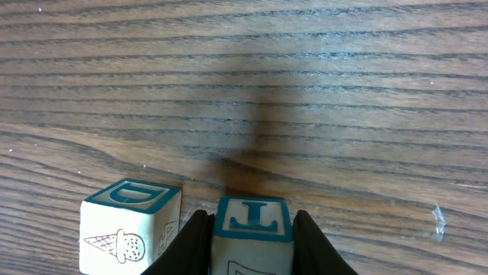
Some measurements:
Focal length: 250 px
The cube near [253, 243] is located 2.1 cm from the end effector's fingertips.
